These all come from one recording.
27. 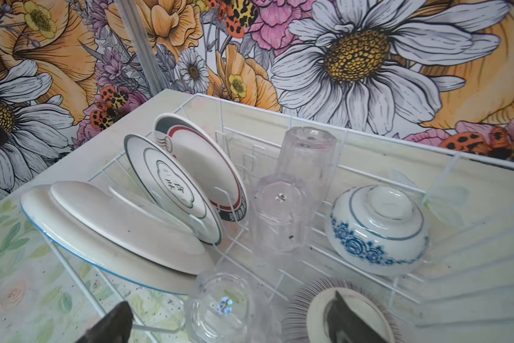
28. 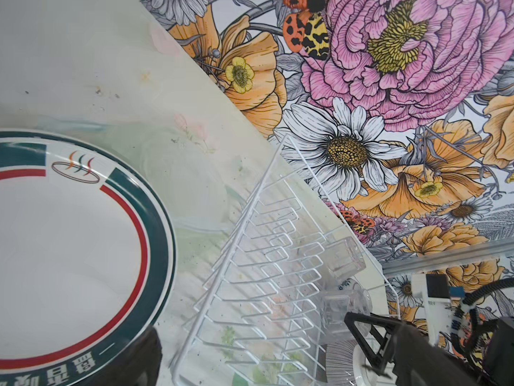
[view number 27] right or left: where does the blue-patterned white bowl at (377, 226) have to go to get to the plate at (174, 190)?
left
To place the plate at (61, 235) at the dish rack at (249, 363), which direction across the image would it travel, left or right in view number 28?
right
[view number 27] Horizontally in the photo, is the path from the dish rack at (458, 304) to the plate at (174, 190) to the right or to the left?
left
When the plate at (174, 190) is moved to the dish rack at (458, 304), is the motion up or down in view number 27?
down
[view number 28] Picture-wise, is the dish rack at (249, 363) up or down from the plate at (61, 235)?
down
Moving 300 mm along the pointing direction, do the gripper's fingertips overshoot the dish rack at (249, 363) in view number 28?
Yes.
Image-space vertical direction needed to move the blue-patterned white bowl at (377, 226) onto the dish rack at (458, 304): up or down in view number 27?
down
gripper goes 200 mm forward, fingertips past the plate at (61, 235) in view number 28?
Yes.
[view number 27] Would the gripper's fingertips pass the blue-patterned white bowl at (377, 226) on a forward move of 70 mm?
No.
